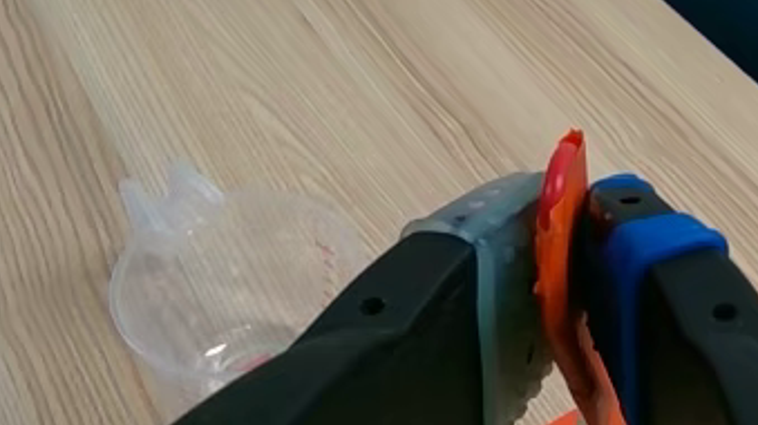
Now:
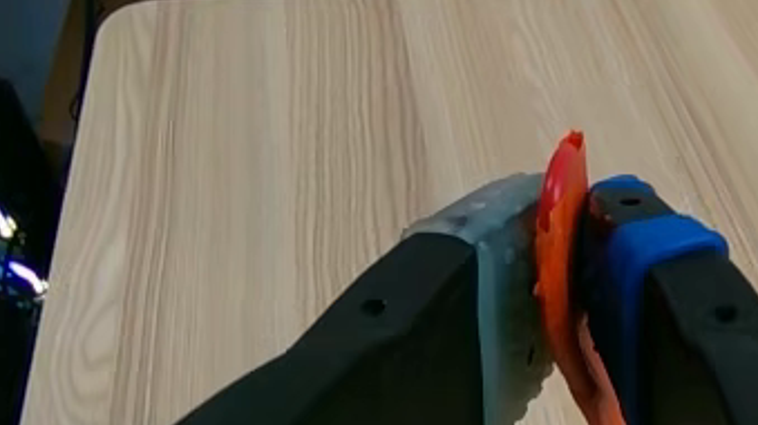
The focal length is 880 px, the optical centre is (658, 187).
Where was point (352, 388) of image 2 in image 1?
on the gripper
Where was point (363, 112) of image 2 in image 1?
out of view
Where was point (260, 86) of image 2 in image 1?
out of view
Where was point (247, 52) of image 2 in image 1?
out of view
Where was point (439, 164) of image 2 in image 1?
out of view
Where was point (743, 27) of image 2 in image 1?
out of view
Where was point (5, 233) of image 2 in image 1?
out of view
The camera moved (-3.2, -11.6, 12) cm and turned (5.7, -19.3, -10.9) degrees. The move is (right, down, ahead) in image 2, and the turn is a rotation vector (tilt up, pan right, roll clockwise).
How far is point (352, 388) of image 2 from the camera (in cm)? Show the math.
Same point in image 1: it moves with the camera, so can't triangulate
Depth by eye ≈ 7.5 cm
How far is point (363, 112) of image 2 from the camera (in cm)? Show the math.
Same point in image 1: out of view, so can't triangulate
Depth by eye ≈ 57.4 cm
